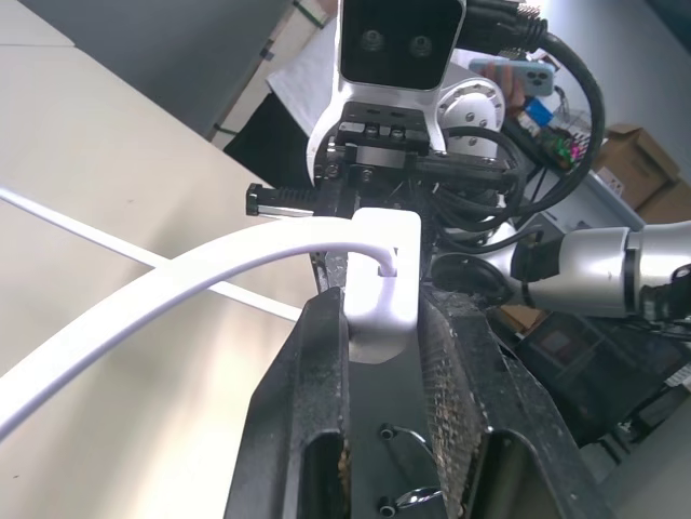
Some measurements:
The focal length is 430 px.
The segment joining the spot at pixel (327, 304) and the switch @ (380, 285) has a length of 13 millimeters.
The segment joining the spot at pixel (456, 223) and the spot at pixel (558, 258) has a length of 127 millimeters.
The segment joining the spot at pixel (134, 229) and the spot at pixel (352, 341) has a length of 301 millimeters.
